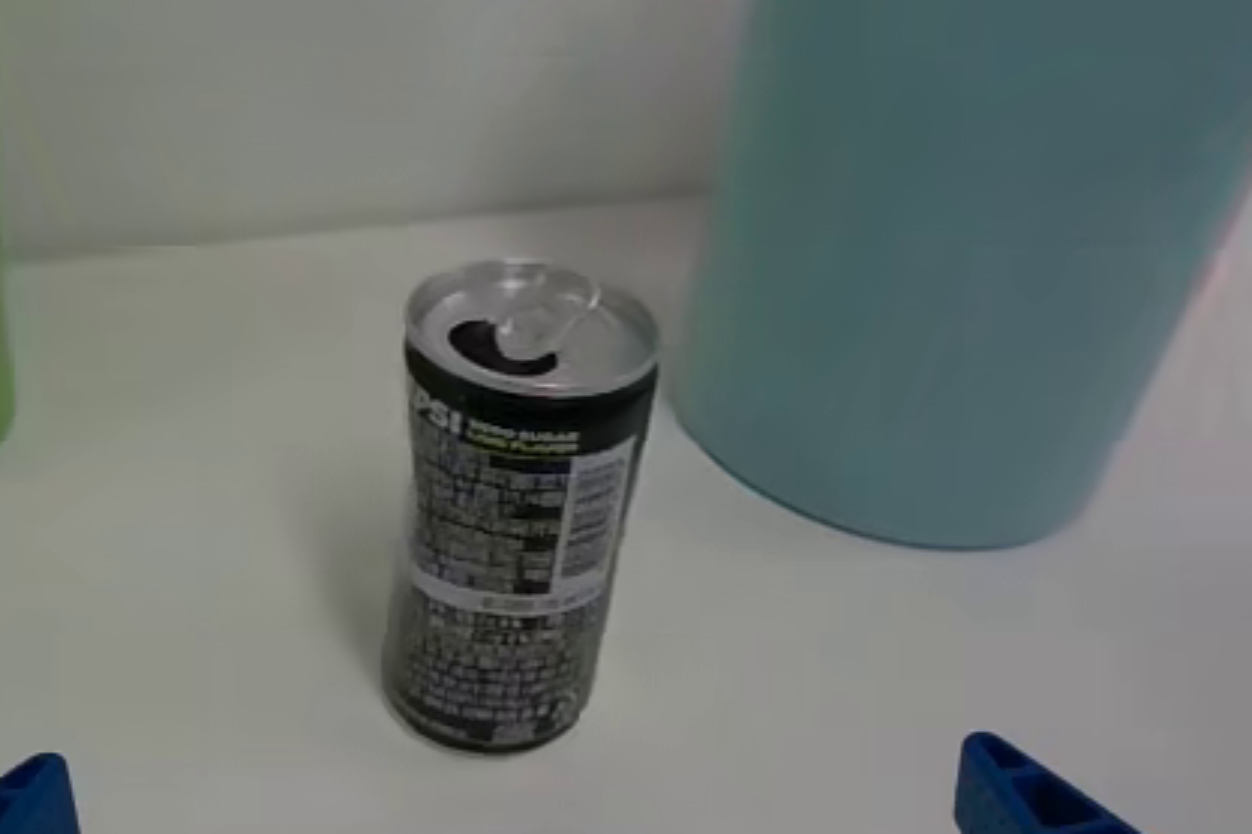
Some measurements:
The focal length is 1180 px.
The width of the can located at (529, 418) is 4.3 cm.
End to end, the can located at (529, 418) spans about 11.2 cm.
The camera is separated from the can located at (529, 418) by 22.1 cm.
